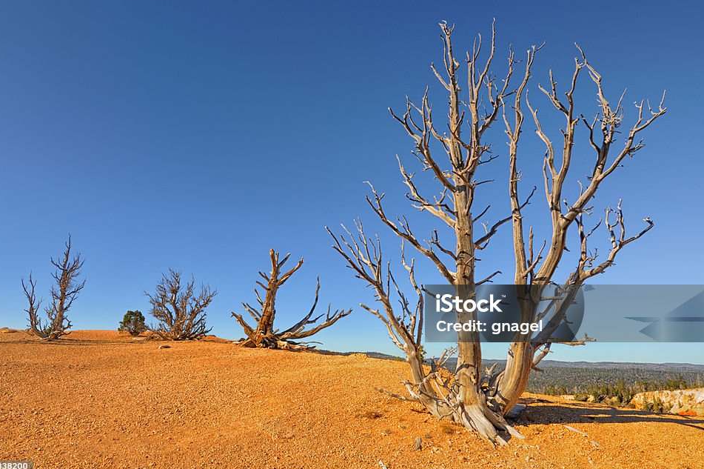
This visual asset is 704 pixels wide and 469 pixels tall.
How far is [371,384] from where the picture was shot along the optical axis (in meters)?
8.73

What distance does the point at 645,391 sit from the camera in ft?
39.4

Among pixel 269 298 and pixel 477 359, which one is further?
pixel 269 298

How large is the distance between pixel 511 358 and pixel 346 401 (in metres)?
2.84

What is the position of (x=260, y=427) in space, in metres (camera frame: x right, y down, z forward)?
(-1.34, 2.85, 6.56)

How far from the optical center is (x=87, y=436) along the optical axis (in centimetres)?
618

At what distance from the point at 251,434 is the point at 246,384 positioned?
2724 millimetres

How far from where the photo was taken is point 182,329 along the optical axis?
63.4 ft

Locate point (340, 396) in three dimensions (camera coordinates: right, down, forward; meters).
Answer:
(-0.20, 2.89, 7.95)

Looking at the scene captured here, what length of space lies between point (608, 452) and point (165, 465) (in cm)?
556

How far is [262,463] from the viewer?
539 cm

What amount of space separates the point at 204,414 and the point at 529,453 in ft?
16.0

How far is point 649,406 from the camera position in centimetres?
986

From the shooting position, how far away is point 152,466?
208 inches

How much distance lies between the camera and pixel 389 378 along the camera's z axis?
367 inches

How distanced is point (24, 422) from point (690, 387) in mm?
14041

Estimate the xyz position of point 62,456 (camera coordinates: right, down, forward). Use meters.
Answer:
(-3.58, 2.74, 5.49)

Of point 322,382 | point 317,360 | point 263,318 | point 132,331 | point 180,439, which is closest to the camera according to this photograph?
point 180,439

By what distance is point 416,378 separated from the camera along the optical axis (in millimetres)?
6874

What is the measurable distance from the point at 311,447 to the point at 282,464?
60 centimetres

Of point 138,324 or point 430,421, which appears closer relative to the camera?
point 430,421

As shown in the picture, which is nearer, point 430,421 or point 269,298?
point 430,421

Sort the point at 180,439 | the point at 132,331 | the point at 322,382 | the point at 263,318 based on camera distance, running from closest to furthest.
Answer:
1. the point at 180,439
2. the point at 322,382
3. the point at 263,318
4. the point at 132,331
